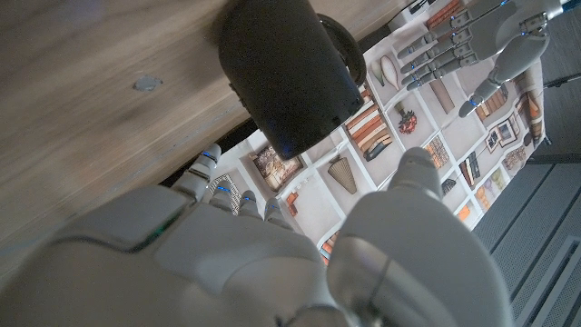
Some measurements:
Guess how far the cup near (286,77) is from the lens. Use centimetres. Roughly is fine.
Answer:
15
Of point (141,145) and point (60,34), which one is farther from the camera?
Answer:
point (141,145)
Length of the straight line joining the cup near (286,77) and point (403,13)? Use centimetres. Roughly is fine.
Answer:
88
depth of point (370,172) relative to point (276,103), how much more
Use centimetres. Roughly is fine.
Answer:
55
